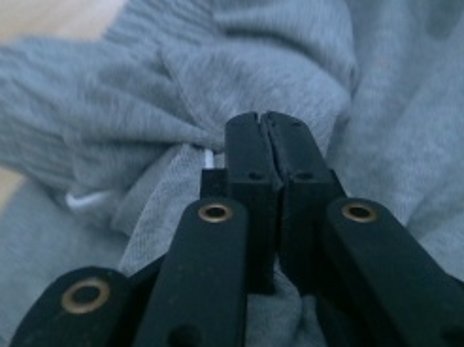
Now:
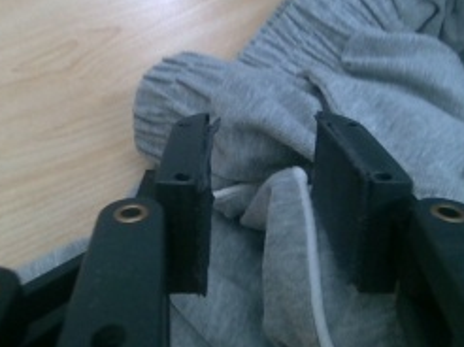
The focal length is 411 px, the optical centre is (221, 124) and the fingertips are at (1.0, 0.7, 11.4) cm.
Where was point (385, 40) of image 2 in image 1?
out of view
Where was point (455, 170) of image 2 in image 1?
[325, 131]
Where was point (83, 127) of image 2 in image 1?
out of view
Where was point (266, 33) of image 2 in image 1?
[130, 1]
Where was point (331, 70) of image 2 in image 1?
[202, 33]
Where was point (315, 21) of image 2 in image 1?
out of view
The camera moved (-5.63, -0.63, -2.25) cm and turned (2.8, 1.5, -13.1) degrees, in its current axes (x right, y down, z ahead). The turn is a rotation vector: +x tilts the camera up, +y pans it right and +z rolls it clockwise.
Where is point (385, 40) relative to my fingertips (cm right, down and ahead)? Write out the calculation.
In image 1: out of view, so can't triangulate
Estimated depth ≈ 18.6 cm
Right of the camera = (x - centre x) * depth / focal length = (385 - 221) * 18.6 / 411 = 7.4 cm
Down from the camera = (y - centre y) * depth / focal length = (40 - 124) * 18.6 / 411 = -3.8 cm
Offset = (right, down, depth) - fingertips = (7.4, -3.8, 18.6) - (1.0, 0.7, 11.4) = (6.4, -4.5, 7.2) cm
Would closing now pinch that exact spot? no
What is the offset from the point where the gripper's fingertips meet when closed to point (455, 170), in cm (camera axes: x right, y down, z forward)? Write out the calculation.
In image 1: (325, 131)
Lens distortion: small
Corrected for the turn = (325, 131) rotated by (-2.8, -1.5, 13.1) degrees = (307, 173)
Shift in x = 307 - 455 = -148 px
Pixels from centre = 307 - 221 = 86 px
Depth = (focal length * move right - pixels from centre * move ahead) / shift = (411 * (-5.63) - 86 * (-2.25)) / (-148) = (-2313.93 - (-193.5)) / (-148) = -2120.43 / (-148) = 14.3 cm
Right of the camera = (x - centre x) * depth / focal length = (455 - 221) * 14.3 / 411 = 8.1 cm
Down from the camera = (y - centre y) * depth / focal length = (170 - 124) * 14.3 / 411 = 1.6 cm
Offset = (right, down, depth) - fingertips = (8.1, 1.6, 14.3) - (1.0, 0.7, 11.4) = (7.1, 0.9, 2.9) cm
Would closing now pinch that exact spot? no
